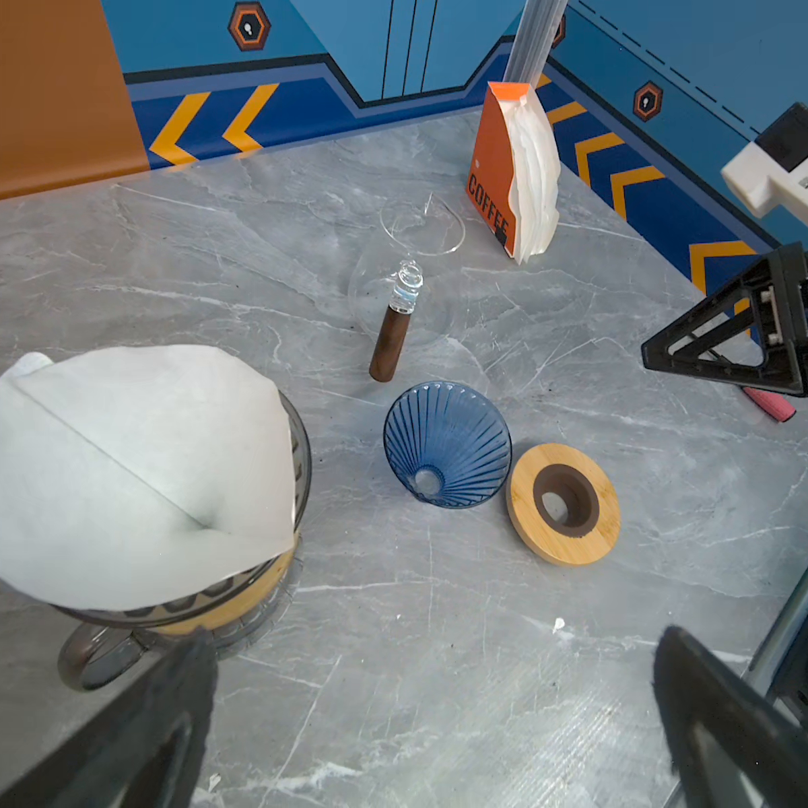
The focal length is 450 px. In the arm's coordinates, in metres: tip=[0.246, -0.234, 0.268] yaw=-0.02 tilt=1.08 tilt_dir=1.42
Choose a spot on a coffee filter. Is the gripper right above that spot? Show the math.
Coffee filter: pixel (122, 468)
Where the gripper would land: (343, 707)
Error right in the image ≈ -0.118 m
Error up in the image ≈ 0.081 m
Image right, in the arm's axes = (cos(yaw), sin(yaw)) = (cos(-0.02), sin(-0.02)) = (1.000, -0.020)
Image up, in the arm's axes = (-sin(yaw), cos(yaw)) = (0.020, 1.000)
Move = error right * image right + error up * image up = -0.118 * (1.000, -0.020) + 0.081 * (0.020, 1.000) = (-0.116, 0.083) m
Goal = tip + move = (0.246, -0.234) + (-0.116, 0.083) = (0.130, -0.151) m
Length of the move = sqrt((-0.116)^2 + 0.083^2) = 0.143 m
Lined up (within 0.02 m)? 0.143 >= 0.02, so no
